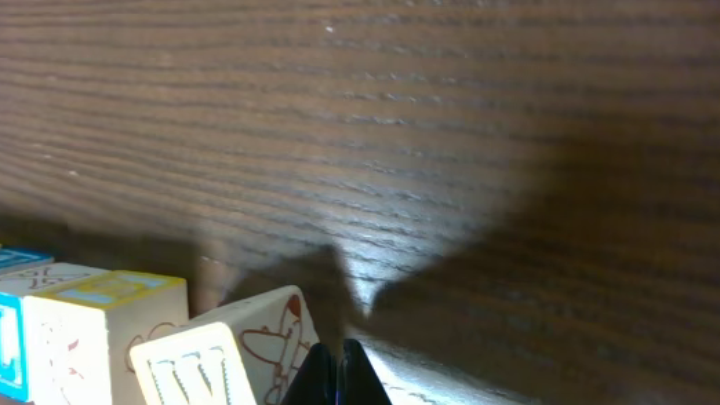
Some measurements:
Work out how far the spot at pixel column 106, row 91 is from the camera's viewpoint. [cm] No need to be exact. 13
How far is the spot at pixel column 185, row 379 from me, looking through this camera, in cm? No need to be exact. 9
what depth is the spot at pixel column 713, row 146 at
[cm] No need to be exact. 8
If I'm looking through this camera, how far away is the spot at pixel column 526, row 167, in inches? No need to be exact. 4
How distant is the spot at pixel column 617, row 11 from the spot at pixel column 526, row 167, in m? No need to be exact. 0.03
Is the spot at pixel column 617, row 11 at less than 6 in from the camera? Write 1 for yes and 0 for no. 1
